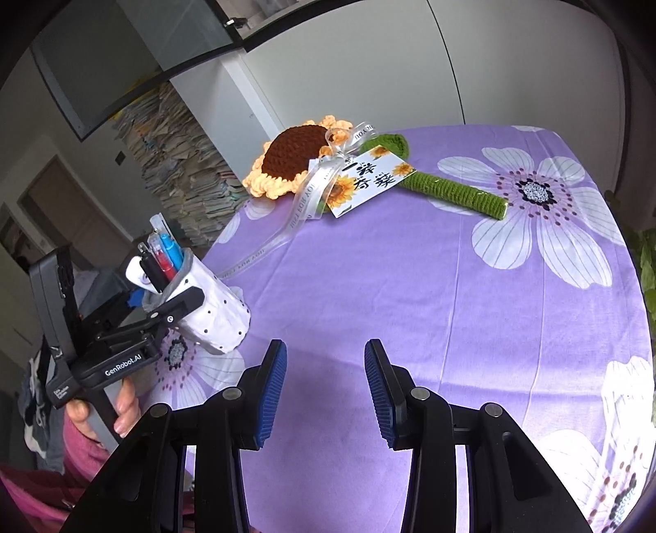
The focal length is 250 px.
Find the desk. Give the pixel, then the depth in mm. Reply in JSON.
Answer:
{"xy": [451, 287], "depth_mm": 188}

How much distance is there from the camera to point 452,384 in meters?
0.145

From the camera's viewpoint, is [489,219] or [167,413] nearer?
[167,413]

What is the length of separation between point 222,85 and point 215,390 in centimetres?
75.6

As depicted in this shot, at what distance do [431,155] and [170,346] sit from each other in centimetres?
45.8

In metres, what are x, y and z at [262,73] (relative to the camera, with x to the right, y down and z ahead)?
(-0.181, -0.590, 0.523)

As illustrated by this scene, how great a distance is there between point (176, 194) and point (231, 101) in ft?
2.983

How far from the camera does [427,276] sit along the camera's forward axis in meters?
0.204

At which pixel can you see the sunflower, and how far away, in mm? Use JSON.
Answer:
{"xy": [295, 160], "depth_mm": 345}

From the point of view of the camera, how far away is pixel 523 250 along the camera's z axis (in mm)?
174

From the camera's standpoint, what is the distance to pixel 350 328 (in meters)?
0.206

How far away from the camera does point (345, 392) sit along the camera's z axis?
0.174 metres

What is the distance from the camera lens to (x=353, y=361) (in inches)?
7.34

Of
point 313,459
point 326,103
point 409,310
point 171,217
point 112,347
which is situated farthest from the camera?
point 171,217

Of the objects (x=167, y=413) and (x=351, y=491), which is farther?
(x=351, y=491)

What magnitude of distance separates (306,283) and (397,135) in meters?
0.264

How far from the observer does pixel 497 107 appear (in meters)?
0.399

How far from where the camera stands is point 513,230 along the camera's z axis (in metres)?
0.189

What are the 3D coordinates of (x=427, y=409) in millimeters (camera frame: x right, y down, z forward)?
(32, 41, 68)

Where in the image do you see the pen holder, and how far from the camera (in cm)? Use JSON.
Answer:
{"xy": [213, 316], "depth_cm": 21.7}
